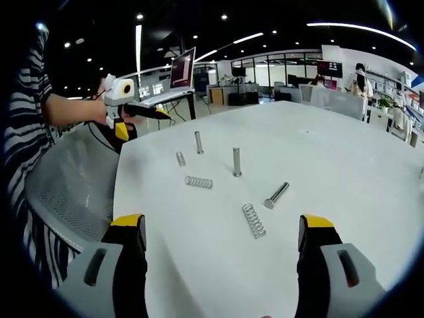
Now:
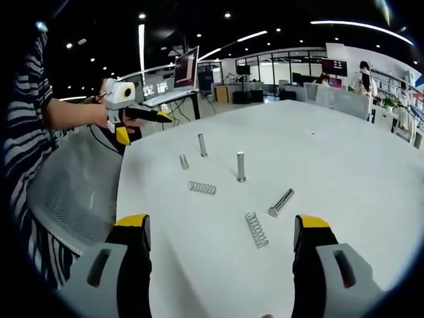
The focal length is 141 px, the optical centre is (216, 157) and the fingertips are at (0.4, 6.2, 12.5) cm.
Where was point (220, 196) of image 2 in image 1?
[216, 190]
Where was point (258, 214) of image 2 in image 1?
[254, 206]
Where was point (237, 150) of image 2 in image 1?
[233, 145]
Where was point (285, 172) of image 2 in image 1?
[280, 168]
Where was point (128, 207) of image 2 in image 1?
[125, 203]
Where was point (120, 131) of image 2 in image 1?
[120, 126]
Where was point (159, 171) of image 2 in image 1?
[156, 168]
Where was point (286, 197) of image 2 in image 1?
[282, 190]
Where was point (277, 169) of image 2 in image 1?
[272, 164]
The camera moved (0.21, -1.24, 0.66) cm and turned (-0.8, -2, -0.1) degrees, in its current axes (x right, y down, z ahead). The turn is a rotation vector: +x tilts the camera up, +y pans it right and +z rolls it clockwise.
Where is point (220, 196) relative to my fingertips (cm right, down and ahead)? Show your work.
Same point in image 1: (216, 190)
Lens distortion: small
Corrected for the turn = (216, 190) rotated by (0.8, 2, 0.1) degrees = (221, 188)
Disparity in y = 188 − 196 = -8 px, too small to triangulate
Depth ≈ 23.1 cm
Right of the camera ≈ 0.6 cm
Down from the camera ≈ 6.6 cm
From the fingertips = (right, down, depth) − fingertips = (0.6, 6.6, 23.1) − (0.4, 6.2, 12.5) = (0.2, 0.4, 10.6) cm
Between the fingers? no
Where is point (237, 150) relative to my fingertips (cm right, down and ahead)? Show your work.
Same point in image 1: (233, 145)
Lens distortion: small
Corrected for the turn = (233, 145) rotated by (0.8, 2, 0.1) degrees = (238, 143)
Disparity in y = 143 − 150 = -7 px, too small to triangulate
Depth ≈ 36.2 cm
Right of the camera = (x − centre x) × depth ÷ focal length = (237 − 216) × 36.2 ÷ 141 = 5.4 cm
Down from the camera = (y − centre y) × depth ÷ focal length = (150 − 157) × 36.2 ÷ 141 = -1.8 cm
From the fingertips = (right, down, depth) − fingertips = (5.4, -1.8, 36.2) − (0.4, 6.2, 12.5) = (5.0, -8.0, 23.7) cm
Between the fingers? no
